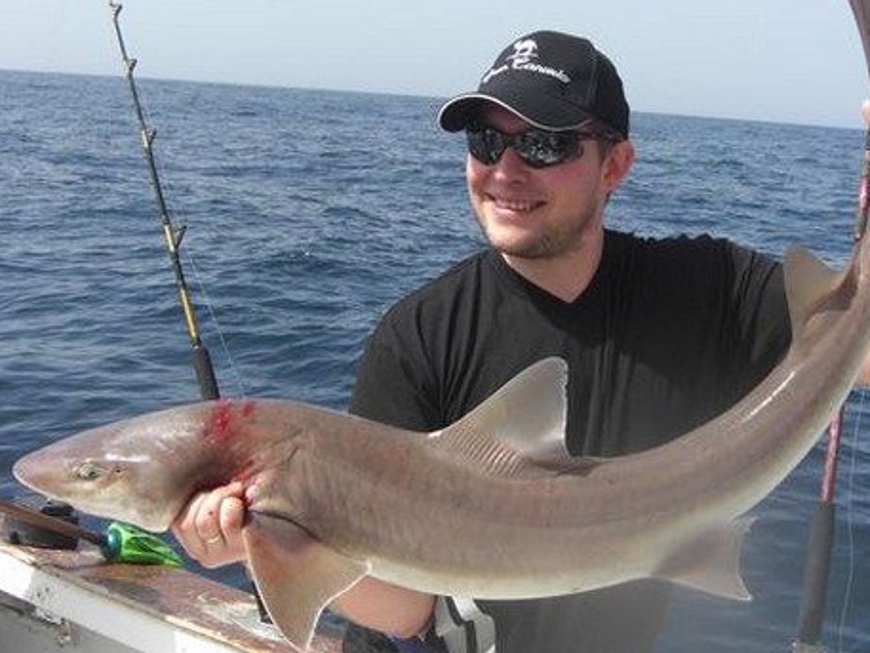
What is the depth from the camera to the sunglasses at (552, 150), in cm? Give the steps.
Edges: (466, 134), (620, 141)
Physical size across the view ≈ 16.7 cm
Size in pixels = √((620 − 466)² + (141 − 134)²) = 154 px
Focal length ≈ 1320 px
Distance from the camera = focal length × physical size ÷ size in pixels = 1320 × 16.7 ÷ 154 = 143.1 cm
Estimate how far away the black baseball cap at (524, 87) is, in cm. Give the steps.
Edges: (438, 111), (630, 117)
Physical size across the view ≈ 20.9 cm
Size in pixels = √((630 − 438)² + (117 − 111)²) = 192 px
Distance from the camera = focal length × physical size ÷ size in pixels = 1320 × 20.9 ÷ 192 = 143.7 cm
